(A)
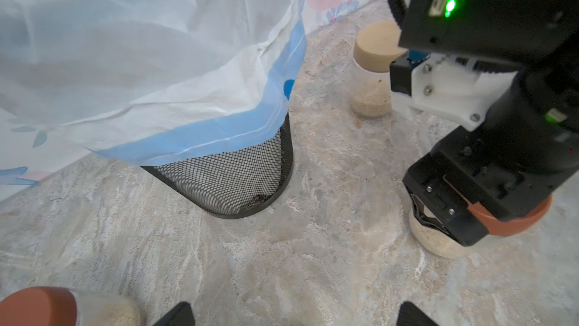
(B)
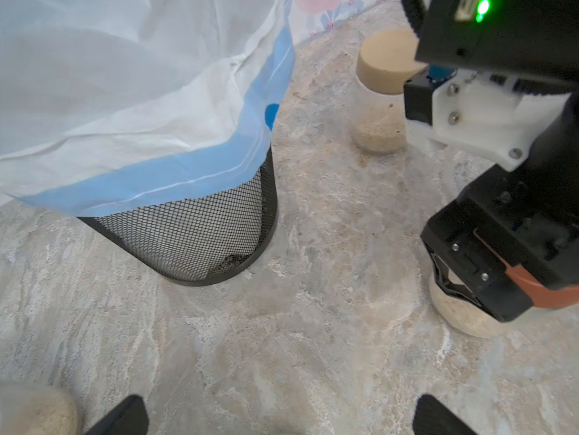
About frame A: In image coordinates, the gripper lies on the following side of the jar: left.
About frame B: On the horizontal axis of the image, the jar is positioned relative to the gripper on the right.
